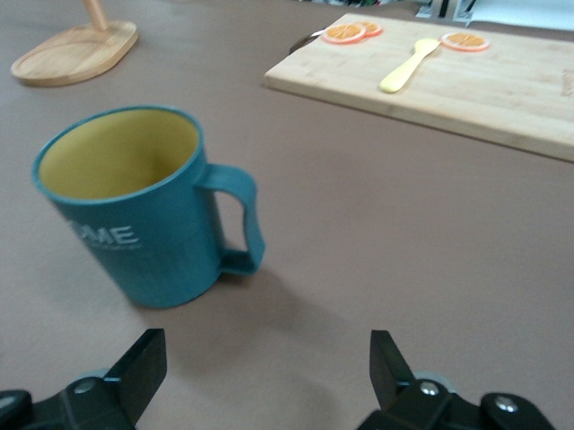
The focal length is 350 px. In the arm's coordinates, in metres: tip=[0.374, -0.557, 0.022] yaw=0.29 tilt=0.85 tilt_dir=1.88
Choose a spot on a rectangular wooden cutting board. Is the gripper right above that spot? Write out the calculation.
Rectangular wooden cutting board: at (505, 94)
Where the gripper would land: (273, 375)
Offset right in the picture ≈ 0.234 m
Offset up in the picture ≈ 0.262 m
Picture right, in the arm's axes = (cos(yaw), sin(yaw)) = (cos(0.29), sin(0.29)) = (0.958, 0.286)
Picture up, in the arm's axes = (-sin(yaw), cos(yaw)) = (-0.286, 0.958)
Move = offset right × picture right + offset up × picture up = 0.234 × (0.958, 0.286) + 0.262 × (-0.286, 0.958) = (0.149, 0.318) m
Goal = tip + move = (0.374, -0.557) + (0.149, 0.318) = (0.523, -0.239) m
Length of the move = √(0.149² + 0.318²) = 0.351 m
Lined up (within 0.02 m)? 0.351 ≥ 0.02, so no
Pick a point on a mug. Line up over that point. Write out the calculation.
Mug: at (126, 174)
Where the gripper would land: (273, 375)
Offset right in the picture ≈ -0.094 m
Offset up in the picture ≈ 0.109 m
Picture right, in the arm's axes = (cos(yaw), sin(yaw)) = (cos(0.29), sin(0.29)) = (0.958, 0.286)
Picture up, in the arm's axes = (-sin(yaw), cos(yaw)) = (-0.286, 0.958)
Move = offset right × picture right + offset up × picture up = -0.094 × (0.958, 0.286) + 0.109 × (-0.286, 0.958) = (-0.121, 0.078) m
Goal = tip + move = (0.374, -0.557) + (-0.121, 0.078) = (0.253, -0.479) m
Length of the move = √((-0.121)² + 0.078²) = 0.144 m
Lined up already (within 0.02 m)? 0.144 ≥ 0.02, so no
